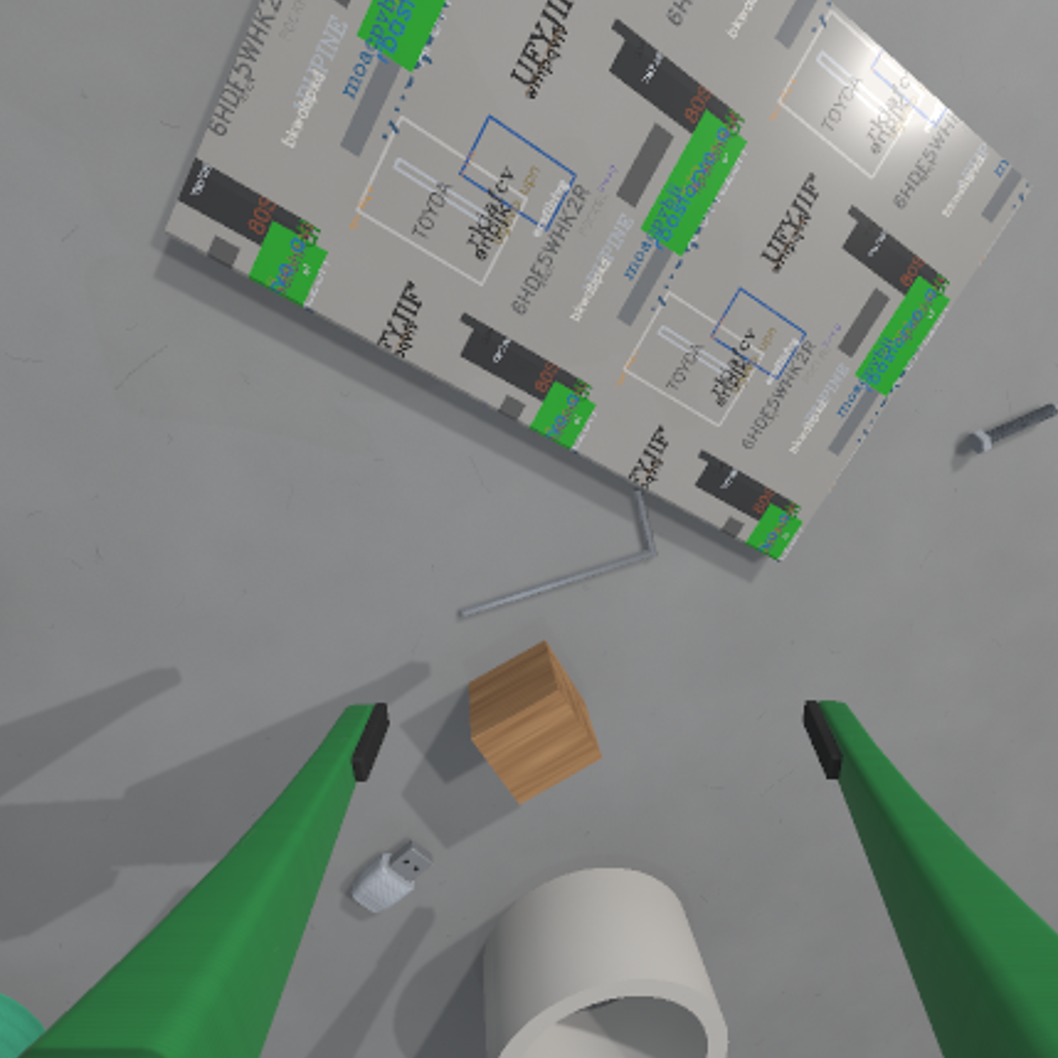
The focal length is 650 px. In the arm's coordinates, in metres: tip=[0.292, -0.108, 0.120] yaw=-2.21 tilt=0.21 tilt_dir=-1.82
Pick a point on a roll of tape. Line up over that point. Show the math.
Roll of tape: pixel (593, 960)
Where the gripper would land: (536, 537)
Offset right in the picture ≈ 0.010 m
Offset up in the picture ≈ -0.152 m
Picture right, in the arm's axes = (cos(yaw), sin(yaw)) = (cos(-2.21), sin(-2.21)) = (-0.597, -0.803)
Picture up, in the arm's axes = (-sin(yaw), cos(yaw)) = (0.803, -0.597)
Move = offset right × picture right + offset up × picture up = 0.010 × (-0.597, -0.803) + (-0.152) × (0.803, -0.597) = (-0.128, 0.083) m
Target = tip + move = (0.292, -0.108) + (-0.128, 0.083) = (0.164, -0.025) m
Length of the move = √((-0.128)² + 0.083²) = 0.153 m
Lined up to begin with (within 0.02 m)? 0.153 ≥ 0.02, so no
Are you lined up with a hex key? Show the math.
Hex key: pixel (583, 573)
Where the gripper would land: (536, 537)
Offset right in the picture ≈ 0.015 m
Offset up in the picture ≈ -0.014 m
Picture right, in the arm's axes = (cos(yaw), sin(yaw)) = (cos(-2.21), sin(-2.21)) = (-0.597, -0.803)
Picture up, in the arm's axes = (-sin(yaw), cos(yaw)) = (0.803, -0.597)
Move = offset right × picture right + offset up × picture up = 0.015 × (-0.597, -0.803) + (-0.014) × (0.803, -0.597) = (-0.020, -0.004) m
Target = tip + move = (0.292, -0.108) + (-0.020, -0.004) = (0.272, -0.112) m
Length of the move = √((-0.020)² + (-0.004)²) = 0.02040 m
Lined up (within 0.02 m)? 0.02040 ≥ 0.02, so no
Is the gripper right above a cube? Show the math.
Cube: pixel (531, 723)
Where the gripper would land: (536, 537)
Offset right in the picture ≈ -0.008 m
Offset up in the picture ≈ -0.052 m
Picture right, in the arm's axes = (cos(yaw), sin(yaw)) = (cos(-2.21), sin(-2.21)) = (-0.597, -0.803)
Picture up, in the arm's axes = (-sin(yaw), cos(yaw)) = (0.803, -0.597)
Move = offset right × picture right + offset up × picture up = -0.008 × (-0.597, -0.803) + (-0.052) × (0.803, -0.597) = (-0.037, 0.037) m
Target = tip + move = (0.292, -0.108) + (-0.037, 0.037) = (0.255, -0.071) m
Length of the move = √((-0.037)² + 0.037²) = 0.052 m
Lined up (within 0.02 m)? 0.052 ≥ 0.02, so no
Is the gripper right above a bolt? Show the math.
Bolt: pixel (1009, 427)
Where the gripper would land: (536, 537)
Offset right in the picture ≈ 0.176 m
Offset up in the picture ≈ 0.030 m
Picture right, in the arm's axes = (cos(yaw), sin(yaw)) = (cos(-2.21), sin(-2.21)) = (-0.597, -0.803)
Picture up, in the arm's axes = (-sin(yaw), cos(yaw)) = (0.803, -0.597)
Move = offset right × picture right + offset up × picture up = 0.176 × (-0.597, -0.803) + 0.030 × (0.803, -0.597) = (-0.081, -0.159) m
Target = tip + move = (0.292, -0.108) + (-0.081, -0.159) = (0.211, -0.267) m
Length of the move = √((-0.081)² + (-0.159)²) = 0.178 m
Lined up (within 0.02 m)? 0.178 ≥ 0.02, so no
